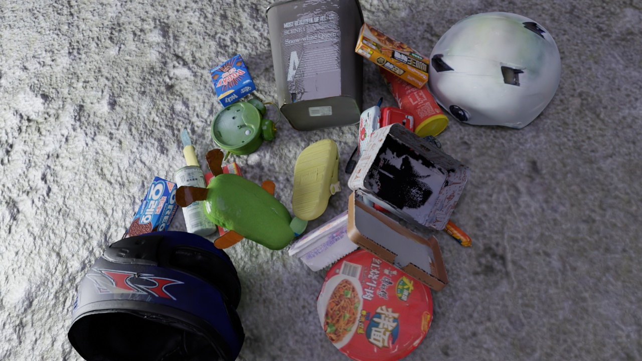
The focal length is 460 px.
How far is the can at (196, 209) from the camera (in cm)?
97.0
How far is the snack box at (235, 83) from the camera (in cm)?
105.8
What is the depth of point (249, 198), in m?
0.850
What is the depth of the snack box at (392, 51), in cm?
89.7
